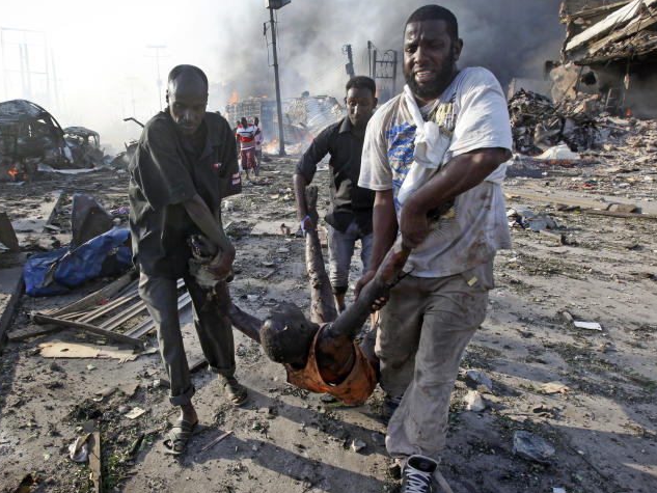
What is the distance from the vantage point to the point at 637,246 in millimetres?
5651

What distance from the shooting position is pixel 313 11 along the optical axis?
42.1m

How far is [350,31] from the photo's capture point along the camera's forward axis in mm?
40374

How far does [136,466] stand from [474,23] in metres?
37.0

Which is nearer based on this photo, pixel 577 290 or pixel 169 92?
pixel 169 92

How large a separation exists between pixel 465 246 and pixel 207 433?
161cm

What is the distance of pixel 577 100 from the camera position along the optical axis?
20995mm

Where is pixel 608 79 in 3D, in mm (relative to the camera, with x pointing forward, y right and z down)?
(20662, 11983, -7313)

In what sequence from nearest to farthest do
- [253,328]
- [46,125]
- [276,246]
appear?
[253,328] → [276,246] → [46,125]

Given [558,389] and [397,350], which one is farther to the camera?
[558,389]

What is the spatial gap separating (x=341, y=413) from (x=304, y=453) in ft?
1.17

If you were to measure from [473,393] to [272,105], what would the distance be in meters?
29.5

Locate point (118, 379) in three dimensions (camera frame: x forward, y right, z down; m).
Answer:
(2.71, -1.39, 0.88)

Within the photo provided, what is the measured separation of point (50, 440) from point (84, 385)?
1.73 ft

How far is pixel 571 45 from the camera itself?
70.6ft

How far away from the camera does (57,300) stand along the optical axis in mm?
3896

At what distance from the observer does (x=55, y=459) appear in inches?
79.0

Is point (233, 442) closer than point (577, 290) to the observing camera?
Yes

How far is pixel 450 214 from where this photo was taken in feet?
5.56

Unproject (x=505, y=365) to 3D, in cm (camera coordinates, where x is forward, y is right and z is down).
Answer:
(300, 111, 76)

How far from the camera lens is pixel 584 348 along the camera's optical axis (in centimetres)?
328

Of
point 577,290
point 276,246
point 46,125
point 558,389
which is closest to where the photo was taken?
point 558,389

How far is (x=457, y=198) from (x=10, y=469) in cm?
237
